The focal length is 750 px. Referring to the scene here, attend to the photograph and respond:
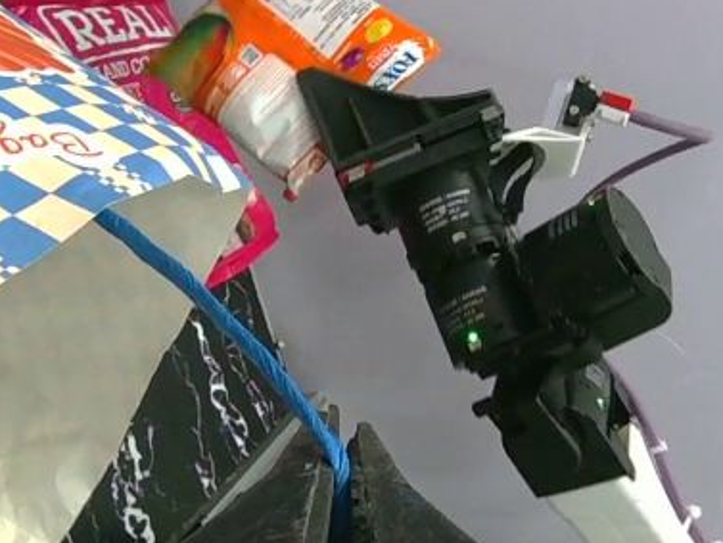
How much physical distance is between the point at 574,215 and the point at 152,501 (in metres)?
0.414

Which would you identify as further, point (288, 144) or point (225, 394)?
point (225, 394)

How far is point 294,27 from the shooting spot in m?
0.477

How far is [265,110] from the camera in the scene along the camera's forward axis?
0.469 metres

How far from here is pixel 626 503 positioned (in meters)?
0.417

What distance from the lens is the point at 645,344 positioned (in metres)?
0.722

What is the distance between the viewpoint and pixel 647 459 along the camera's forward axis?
17.50 inches

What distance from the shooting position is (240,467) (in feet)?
2.356

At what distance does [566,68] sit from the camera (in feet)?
2.178

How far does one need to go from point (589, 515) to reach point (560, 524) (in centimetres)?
43.9

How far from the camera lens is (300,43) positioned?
0.474 m

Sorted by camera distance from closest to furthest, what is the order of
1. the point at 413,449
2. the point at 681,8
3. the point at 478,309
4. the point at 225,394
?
the point at 478,309, the point at 681,8, the point at 225,394, the point at 413,449

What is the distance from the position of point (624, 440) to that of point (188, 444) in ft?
1.257

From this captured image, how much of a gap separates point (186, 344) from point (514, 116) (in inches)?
14.24

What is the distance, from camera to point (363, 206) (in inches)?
17.27

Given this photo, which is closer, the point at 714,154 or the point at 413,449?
the point at 714,154

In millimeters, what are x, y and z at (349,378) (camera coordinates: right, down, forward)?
(-13, 124, 858)

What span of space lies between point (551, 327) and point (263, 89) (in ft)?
0.744

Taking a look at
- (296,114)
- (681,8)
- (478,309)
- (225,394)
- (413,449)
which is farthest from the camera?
(413,449)

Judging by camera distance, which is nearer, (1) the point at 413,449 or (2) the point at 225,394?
(2) the point at 225,394

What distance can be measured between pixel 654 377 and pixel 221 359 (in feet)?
1.385

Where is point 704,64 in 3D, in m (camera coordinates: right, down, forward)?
(0.278, -0.167, 0.624)

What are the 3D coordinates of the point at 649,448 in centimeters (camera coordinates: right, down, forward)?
(18.0, 11.0, 46.3)
